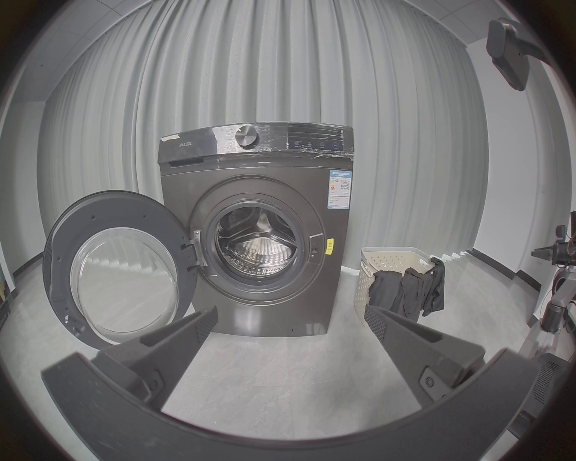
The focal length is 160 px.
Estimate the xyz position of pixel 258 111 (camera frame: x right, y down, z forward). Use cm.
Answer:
(-18.0, -74.0, 81.3)

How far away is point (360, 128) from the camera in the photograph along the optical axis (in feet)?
2.851

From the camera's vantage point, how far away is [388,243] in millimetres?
1157

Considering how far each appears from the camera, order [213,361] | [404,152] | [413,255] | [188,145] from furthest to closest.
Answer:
[404,152], [413,255], [213,361], [188,145]

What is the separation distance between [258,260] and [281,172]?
46.0cm

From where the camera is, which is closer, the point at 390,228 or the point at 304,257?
the point at 304,257

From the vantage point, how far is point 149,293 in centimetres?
33.3

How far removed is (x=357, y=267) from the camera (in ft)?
3.800

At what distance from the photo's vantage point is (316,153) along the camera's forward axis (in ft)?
1.269

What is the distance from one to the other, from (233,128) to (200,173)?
0.519ft

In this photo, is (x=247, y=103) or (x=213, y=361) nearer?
(x=213, y=361)

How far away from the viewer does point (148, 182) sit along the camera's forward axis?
32.94 inches

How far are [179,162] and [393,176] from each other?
1207 mm

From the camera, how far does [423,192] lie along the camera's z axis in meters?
1.001

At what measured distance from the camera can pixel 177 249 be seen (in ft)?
1.314

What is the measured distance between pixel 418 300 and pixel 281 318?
0.617 meters

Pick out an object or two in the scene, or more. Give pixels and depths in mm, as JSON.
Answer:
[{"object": "basket", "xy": [393, 264], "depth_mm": 795}, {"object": "machine", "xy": [264, 228], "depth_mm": 768}]

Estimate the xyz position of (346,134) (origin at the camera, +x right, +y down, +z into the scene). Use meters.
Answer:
(0.162, -0.268, 0.377)
